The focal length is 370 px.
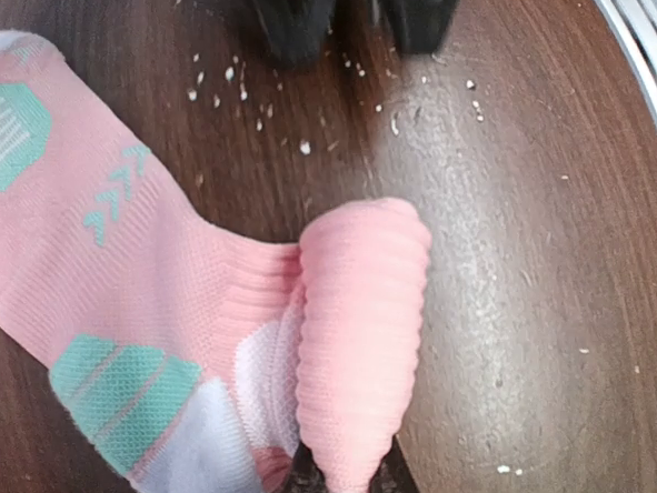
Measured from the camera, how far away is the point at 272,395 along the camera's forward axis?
0.302 ft

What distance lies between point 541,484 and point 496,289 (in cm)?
7.9

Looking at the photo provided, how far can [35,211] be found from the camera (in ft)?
0.324

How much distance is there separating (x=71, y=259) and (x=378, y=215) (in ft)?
0.307

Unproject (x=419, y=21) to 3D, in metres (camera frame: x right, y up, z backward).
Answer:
(0.020, 0.051, -0.073)

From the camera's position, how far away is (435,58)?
12.3 cm

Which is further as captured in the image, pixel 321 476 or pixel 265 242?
pixel 265 242

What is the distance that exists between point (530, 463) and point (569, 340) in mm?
47

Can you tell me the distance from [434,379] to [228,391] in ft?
0.202

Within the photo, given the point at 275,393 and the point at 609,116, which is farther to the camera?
the point at 609,116

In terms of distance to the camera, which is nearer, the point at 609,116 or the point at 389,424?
the point at 389,424

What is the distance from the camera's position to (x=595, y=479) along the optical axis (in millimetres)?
103

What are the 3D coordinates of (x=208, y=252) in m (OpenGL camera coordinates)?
(-0.034, -0.002, -0.101)

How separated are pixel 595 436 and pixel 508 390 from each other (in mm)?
50

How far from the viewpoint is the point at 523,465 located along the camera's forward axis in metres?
0.104

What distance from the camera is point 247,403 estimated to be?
94 millimetres

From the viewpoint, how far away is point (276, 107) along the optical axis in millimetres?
118

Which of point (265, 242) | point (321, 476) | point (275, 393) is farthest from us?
point (265, 242)

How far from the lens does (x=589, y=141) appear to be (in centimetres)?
12.1

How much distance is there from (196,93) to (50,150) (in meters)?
0.056

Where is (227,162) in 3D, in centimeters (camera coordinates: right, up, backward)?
(-3.3, 2.7, -11.5)

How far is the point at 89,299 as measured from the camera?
9.7cm

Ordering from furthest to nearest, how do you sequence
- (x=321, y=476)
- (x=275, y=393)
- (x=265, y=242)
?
(x=265, y=242), (x=275, y=393), (x=321, y=476)
